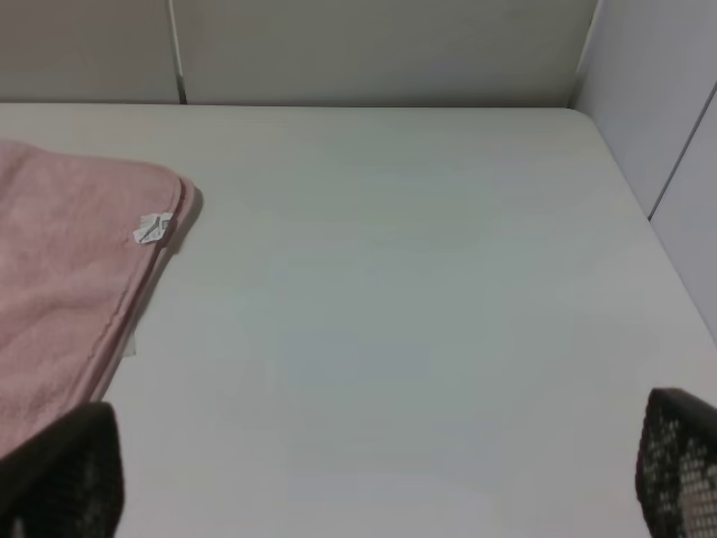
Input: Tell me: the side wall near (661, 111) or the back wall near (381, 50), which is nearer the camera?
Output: side wall
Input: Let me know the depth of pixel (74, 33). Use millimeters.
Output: 658
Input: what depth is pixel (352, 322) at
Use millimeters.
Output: 487
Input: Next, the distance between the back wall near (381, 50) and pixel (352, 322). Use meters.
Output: 0.339
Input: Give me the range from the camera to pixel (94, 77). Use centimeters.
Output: 69.1
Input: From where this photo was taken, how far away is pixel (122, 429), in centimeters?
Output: 41.3
